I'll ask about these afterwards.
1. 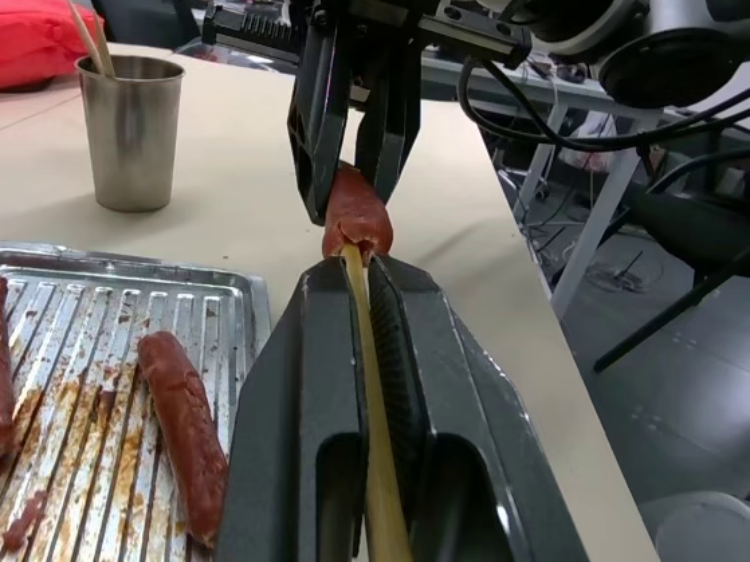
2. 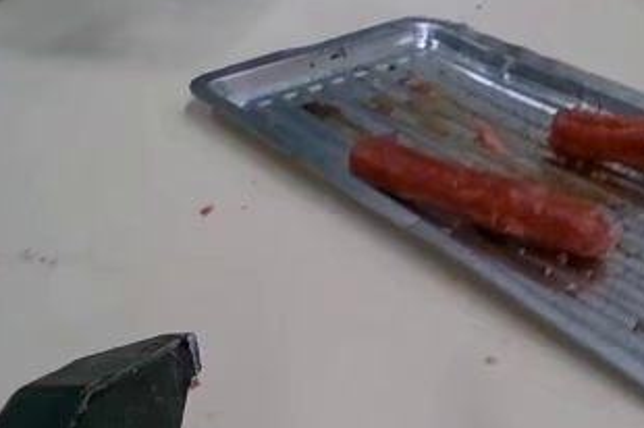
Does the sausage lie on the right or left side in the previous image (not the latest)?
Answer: Left.
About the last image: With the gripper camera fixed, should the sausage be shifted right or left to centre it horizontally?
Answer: Left.
